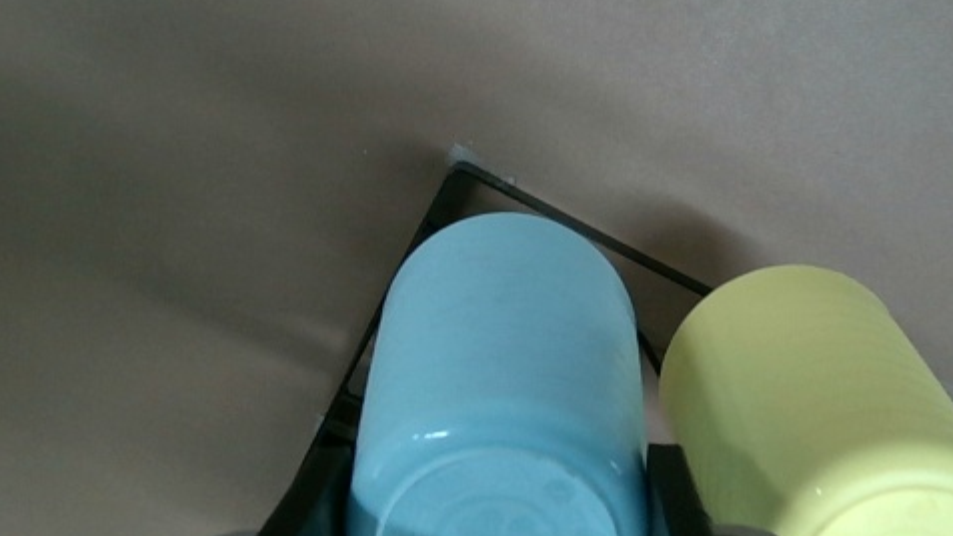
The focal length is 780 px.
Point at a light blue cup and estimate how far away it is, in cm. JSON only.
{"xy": [495, 521], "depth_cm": 13.5}
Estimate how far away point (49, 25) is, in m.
0.28
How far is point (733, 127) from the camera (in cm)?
29.9
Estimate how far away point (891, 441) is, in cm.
17.1
